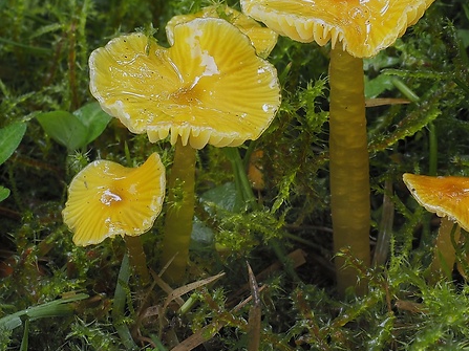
Query: If I'm looking through this camera, how far away is the glossy slimy cap at (188, 84)?
Result: About 15.0 cm.
Query: If I'm looking through this camera, how far away is the small mushroom at (354, 34)?
Result: About 14.1 cm.
Query: If I'm looking through this camera, how far away is the spot at pixel (2, 268)?
Result: About 16.7 cm.
Query: If I'm looking through this camera, how far away is the spot at pixel (232, 48)?
Result: About 15.1 cm.
